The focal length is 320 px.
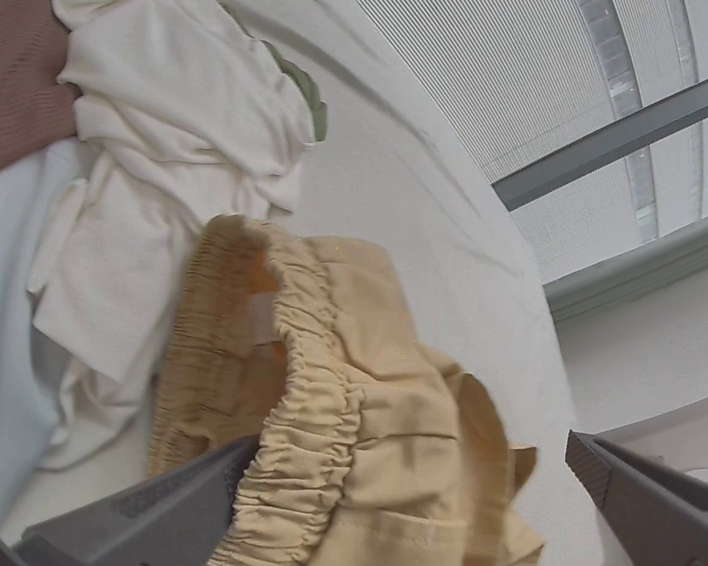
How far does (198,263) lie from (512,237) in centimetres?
116.3

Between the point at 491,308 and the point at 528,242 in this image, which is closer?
the point at 491,308

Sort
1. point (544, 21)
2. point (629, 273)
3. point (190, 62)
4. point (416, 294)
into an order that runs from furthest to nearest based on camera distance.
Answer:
point (629, 273) → point (544, 21) → point (416, 294) → point (190, 62)

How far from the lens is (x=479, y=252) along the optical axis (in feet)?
2.04

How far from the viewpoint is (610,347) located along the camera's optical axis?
1.52m

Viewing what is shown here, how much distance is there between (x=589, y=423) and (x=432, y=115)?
1858 mm

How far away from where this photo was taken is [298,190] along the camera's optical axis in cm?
26.1

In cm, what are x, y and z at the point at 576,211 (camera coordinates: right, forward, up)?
(109.5, 131.4, 36.6)

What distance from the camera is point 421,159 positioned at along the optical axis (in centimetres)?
55.8

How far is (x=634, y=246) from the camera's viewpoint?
1384 mm

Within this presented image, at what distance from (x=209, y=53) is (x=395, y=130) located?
39.5cm

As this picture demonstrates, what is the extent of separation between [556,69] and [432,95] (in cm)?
50.3

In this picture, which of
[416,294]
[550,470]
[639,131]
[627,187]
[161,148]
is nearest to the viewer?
[161,148]

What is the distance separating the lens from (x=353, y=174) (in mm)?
350

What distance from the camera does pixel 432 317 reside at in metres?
0.37

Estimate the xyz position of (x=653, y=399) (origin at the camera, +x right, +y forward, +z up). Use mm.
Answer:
(1665, 1236, -681)

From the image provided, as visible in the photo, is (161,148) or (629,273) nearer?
(161,148)

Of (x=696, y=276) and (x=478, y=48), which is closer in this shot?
(x=478, y=48)

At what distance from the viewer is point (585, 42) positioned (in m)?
0.80

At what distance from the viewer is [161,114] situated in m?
0.14

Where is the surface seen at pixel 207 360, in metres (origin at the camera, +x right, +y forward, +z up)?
(-0.067, 0.140, -0.035)

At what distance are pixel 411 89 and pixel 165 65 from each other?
0.79m

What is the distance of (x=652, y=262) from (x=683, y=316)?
43.5cm
